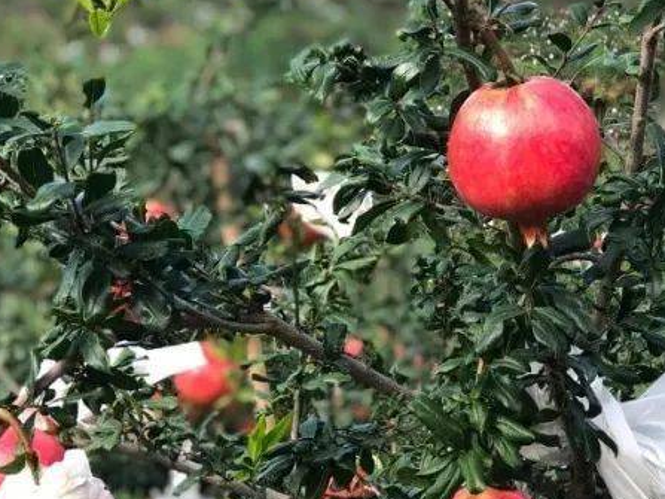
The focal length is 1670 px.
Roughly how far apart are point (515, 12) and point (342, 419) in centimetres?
146

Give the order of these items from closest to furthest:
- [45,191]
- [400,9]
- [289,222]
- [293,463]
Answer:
[45,191]
[293,463]
[289,222]
[400,9]

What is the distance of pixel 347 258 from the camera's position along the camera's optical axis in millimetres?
1747

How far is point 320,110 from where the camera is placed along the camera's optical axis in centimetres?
325

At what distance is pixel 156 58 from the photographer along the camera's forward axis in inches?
305

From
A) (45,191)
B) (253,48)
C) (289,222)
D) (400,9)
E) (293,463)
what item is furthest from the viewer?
(400,9)

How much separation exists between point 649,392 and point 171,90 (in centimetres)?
168

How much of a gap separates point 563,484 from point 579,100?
426mm

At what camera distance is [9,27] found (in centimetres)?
1142

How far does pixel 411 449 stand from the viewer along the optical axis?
1595 millimetres

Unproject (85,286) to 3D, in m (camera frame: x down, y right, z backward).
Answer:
(0.03, -0.21, -1.43)

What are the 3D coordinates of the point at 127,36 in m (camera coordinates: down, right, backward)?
(-1.12, -1.07, -9.00)

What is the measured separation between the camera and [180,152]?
296 centimetres

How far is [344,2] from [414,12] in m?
9.86

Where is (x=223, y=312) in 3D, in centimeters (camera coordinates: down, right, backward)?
(6, -10, -155)

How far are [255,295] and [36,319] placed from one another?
61.3 inches

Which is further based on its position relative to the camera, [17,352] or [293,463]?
[17,352]

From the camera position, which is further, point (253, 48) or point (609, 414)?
point (253, 48)

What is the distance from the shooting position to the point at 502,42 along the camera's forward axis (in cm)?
153

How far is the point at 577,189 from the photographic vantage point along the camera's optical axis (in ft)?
4.40

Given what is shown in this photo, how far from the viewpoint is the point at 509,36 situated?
5.03 feet

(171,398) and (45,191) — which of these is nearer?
(45,191)

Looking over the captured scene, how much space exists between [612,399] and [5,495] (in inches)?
22.9
